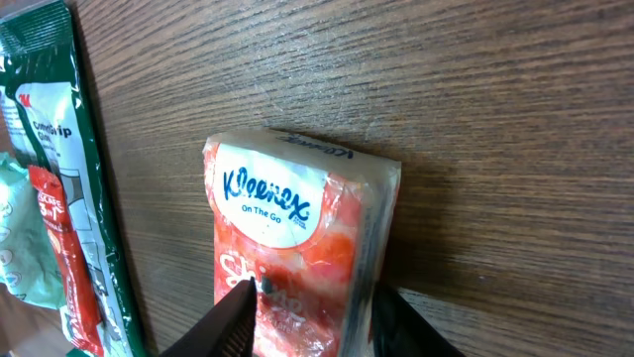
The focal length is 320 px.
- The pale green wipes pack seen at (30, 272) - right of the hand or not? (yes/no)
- No
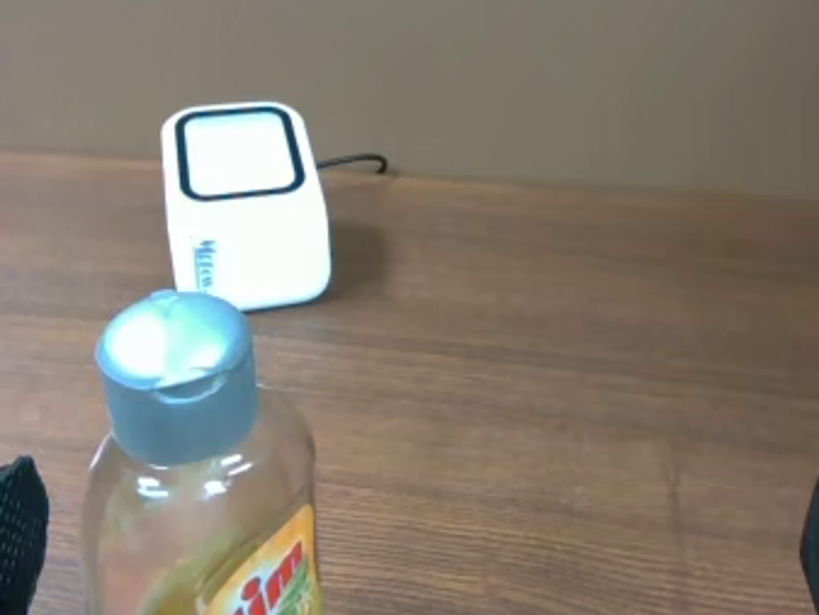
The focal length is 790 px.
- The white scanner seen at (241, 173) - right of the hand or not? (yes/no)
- No
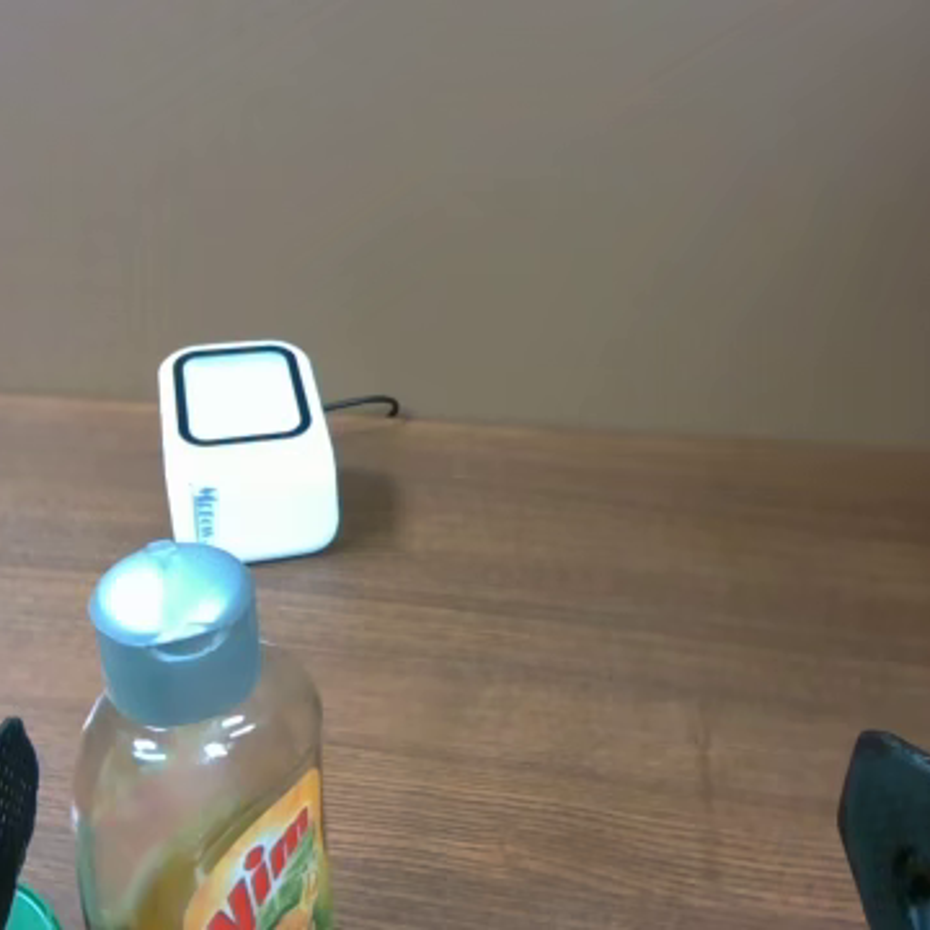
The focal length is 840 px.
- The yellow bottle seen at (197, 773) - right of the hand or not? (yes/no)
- No
